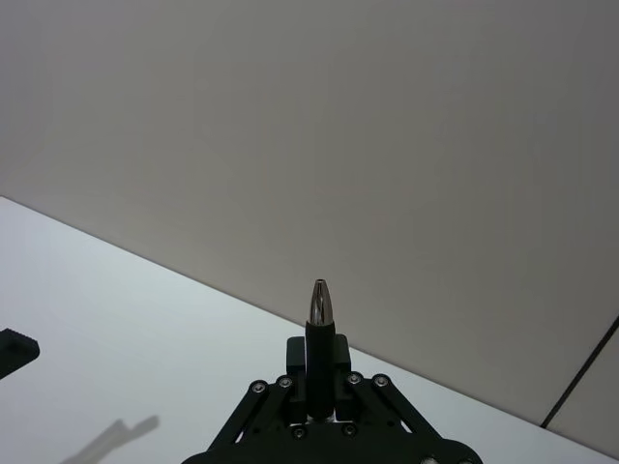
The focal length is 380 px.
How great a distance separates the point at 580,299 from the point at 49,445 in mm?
483

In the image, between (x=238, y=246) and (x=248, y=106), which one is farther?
(x=238, y=246)

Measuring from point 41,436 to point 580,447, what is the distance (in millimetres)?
512

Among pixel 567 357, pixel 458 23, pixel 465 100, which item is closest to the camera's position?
pixel 458 23

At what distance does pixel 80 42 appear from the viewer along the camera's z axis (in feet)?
1.298

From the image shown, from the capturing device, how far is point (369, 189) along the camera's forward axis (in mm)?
318

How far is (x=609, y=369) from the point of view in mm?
296

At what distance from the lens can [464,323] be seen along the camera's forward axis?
34.4 centimetres

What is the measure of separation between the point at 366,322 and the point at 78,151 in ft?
1.434

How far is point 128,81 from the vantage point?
393 mm

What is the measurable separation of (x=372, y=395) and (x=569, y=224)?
20.0 centimetres

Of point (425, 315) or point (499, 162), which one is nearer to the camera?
point (499, 162)

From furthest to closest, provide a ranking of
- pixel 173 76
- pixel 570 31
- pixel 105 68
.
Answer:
pixel 105 68, pixel 173 76, pixel 570 31

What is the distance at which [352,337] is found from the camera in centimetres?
43.7

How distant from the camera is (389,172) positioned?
30.0cm

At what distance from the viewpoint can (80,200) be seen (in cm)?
58.5

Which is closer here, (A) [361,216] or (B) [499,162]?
(B) [499,162]

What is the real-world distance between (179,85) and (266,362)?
0.994 feet

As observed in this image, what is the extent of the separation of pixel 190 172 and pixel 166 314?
0.187m

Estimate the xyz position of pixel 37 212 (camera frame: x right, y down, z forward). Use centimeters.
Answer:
(-46.6, -3.5, 65.2)

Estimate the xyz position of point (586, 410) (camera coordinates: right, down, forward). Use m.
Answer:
(0.243, 0.155, 0.328)

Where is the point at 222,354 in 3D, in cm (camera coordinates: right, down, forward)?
(-9.6, 14.0, 43.5)

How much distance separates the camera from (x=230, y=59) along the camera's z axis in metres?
0.317
